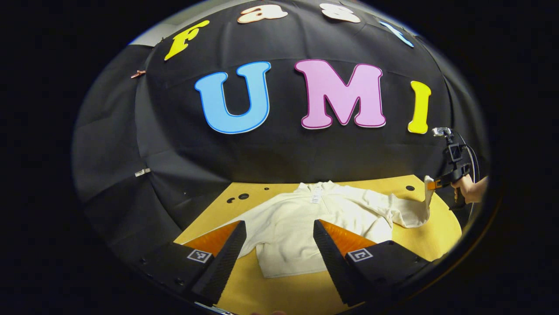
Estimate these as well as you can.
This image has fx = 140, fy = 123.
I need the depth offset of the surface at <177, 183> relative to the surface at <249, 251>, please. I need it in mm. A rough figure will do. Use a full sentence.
The distance from the camera to the surface at <177, 183> exceeds that to the surface at <249, 251> by 329 mm.
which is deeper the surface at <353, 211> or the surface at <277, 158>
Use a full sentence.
Between the surface at <277, 158> and the surface at <353, 211>, the one that lies farther from the camera is the surface at <277, 158>.
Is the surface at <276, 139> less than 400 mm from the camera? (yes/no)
no
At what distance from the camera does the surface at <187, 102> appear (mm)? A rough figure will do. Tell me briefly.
The depth of the surface at <187, 102> is 495 mm.
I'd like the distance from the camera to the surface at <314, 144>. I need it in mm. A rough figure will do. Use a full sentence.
The surface at <314, 144> lies at roughly 540 mm from the camera.
